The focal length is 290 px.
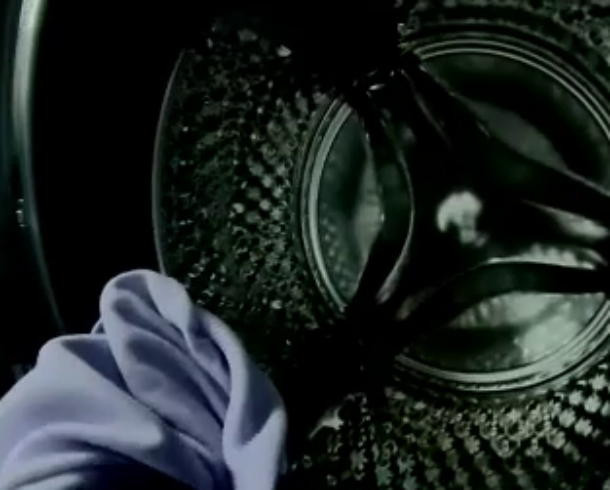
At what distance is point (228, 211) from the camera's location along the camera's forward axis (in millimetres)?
402

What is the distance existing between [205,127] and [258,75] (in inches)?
3.80

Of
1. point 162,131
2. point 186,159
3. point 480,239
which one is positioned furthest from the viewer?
point 480,239

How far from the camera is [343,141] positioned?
51.5cm

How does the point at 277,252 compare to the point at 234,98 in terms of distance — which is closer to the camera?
the point at 234,98

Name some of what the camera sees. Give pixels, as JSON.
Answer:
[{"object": "lavender garment", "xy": [127, 408]}, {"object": "perforated washing machine drum", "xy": [495, 131]}]

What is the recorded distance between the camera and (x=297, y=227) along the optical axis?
1.771 feet

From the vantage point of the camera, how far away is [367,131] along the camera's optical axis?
480mm

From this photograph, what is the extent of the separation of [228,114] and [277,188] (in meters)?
0.154

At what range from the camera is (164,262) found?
21.1 cm

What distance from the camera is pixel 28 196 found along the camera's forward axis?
123 millimetres

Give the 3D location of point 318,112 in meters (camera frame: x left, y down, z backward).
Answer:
(-0.026, -0.212, -0.484)

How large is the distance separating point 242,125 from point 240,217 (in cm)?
12.2

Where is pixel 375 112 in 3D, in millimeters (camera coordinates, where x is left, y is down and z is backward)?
(-111, -206, -471)

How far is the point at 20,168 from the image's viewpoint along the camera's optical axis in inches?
4.70

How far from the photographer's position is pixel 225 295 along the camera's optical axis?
0.392 meters

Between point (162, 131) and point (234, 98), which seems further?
point (234, 98)
